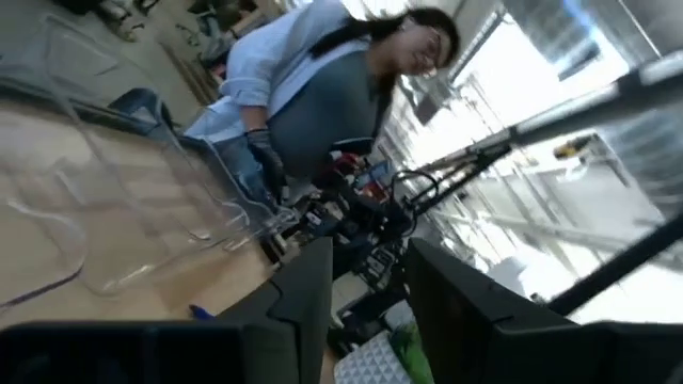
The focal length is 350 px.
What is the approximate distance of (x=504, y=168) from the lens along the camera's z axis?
3.871 metres

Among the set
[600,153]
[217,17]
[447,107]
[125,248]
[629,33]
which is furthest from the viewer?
[217,17]

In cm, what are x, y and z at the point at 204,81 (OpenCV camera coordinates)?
(-182.9, -148.7, 450.3)

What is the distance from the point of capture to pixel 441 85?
145.09 inches

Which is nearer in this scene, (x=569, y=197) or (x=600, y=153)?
(x=600, y=153)

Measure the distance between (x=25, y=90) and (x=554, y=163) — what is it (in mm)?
3618

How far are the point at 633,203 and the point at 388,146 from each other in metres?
2.609

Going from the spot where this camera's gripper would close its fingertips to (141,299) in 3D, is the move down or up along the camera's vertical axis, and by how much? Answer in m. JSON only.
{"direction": "down", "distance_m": 0.089}

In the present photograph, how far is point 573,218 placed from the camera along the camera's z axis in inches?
133.50

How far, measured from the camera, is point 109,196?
0.410m

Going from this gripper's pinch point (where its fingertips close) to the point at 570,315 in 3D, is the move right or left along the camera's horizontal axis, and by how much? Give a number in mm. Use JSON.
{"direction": "right", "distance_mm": 458}

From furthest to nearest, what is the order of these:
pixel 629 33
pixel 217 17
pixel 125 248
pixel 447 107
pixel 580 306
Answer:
pixel 217 17 > pixel 447 107 > pixel 629 33 > pixel 580 306 > pixel 125 248

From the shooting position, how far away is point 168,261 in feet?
1.421

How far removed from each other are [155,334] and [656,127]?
2.748 metres

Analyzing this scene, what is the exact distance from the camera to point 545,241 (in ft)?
12.725

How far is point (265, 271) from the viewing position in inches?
27.23

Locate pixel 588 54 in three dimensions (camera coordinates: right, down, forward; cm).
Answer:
(151.8, -87.1, 212.2)

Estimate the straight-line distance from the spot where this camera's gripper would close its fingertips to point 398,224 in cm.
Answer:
53.7

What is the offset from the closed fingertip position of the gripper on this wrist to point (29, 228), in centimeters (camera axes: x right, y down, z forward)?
(-28.0, 1.0, 18.3)

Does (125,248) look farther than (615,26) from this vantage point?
No

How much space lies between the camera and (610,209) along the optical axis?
2883mm

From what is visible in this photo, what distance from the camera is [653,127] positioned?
202.7 centimetres

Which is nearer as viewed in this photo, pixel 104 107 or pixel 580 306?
pixel 104 107

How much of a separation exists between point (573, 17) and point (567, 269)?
2.733 m

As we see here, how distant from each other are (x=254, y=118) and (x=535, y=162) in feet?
10.866

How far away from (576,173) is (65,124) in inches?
137.58

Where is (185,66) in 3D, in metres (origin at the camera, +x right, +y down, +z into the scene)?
(-2.085, -1.686, 4.503)
